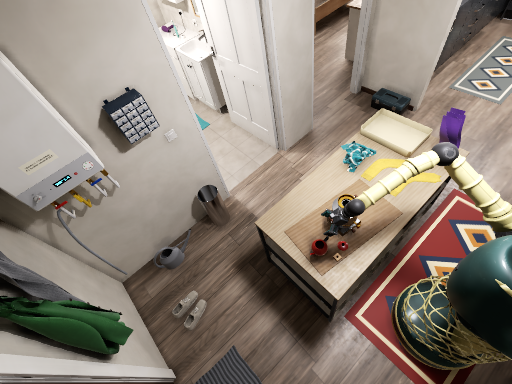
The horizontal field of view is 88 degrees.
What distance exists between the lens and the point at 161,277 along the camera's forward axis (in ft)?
8.586

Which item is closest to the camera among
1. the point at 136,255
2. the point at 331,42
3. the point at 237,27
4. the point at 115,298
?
the point at 115,298

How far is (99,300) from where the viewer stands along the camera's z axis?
1965mm

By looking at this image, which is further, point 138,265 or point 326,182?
point 138,265

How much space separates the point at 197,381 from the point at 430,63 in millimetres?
3741

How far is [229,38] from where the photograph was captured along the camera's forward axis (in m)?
2.580

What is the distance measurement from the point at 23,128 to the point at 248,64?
6.539 feet

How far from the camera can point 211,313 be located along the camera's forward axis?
7.696 feet

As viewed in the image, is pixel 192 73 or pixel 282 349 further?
pixel 192 73

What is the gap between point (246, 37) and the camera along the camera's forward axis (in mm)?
2410

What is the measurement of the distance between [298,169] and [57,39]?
236.8cm

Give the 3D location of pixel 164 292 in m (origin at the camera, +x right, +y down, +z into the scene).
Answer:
(-0.864, 0.950, 2.525)

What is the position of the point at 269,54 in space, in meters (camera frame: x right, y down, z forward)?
(0.119, -1.213, 2.359)

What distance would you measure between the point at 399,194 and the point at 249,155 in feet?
6.275

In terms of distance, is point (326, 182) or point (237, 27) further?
point (237, 27)

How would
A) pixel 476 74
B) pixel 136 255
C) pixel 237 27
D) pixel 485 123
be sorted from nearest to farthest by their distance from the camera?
pixel 237 27 → pixel 136 255 → pixel 485 123 → pixel 476 74

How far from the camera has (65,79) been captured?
1.444 metres

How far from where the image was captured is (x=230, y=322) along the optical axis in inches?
89.69

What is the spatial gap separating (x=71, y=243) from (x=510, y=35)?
6.051 m

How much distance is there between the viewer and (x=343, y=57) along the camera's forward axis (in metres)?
4.263

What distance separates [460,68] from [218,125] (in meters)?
3.416

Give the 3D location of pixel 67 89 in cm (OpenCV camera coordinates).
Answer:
(-104.0, -56.6, 147.4)

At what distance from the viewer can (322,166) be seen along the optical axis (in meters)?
2.115
